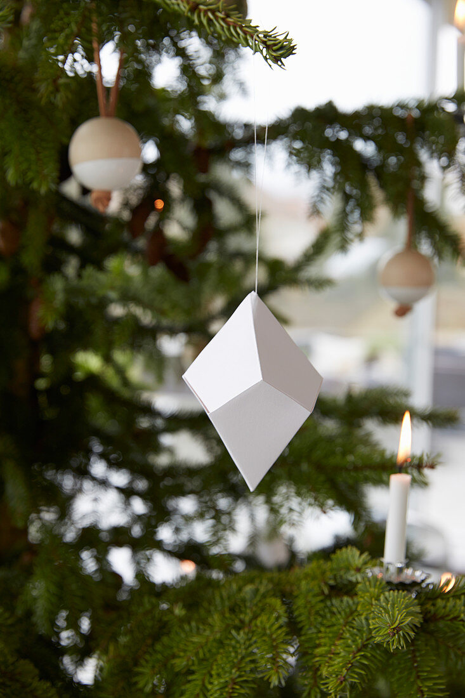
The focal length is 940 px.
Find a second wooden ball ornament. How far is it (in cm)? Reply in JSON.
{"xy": [104, 143], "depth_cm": 58.8}
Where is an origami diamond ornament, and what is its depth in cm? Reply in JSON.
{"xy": [254, 388], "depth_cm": 45.2}
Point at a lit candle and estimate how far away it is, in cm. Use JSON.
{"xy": [398, 501], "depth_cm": 54.3}
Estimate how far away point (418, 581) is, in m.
0.550
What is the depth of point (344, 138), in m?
0.737
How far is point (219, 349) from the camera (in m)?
0.465
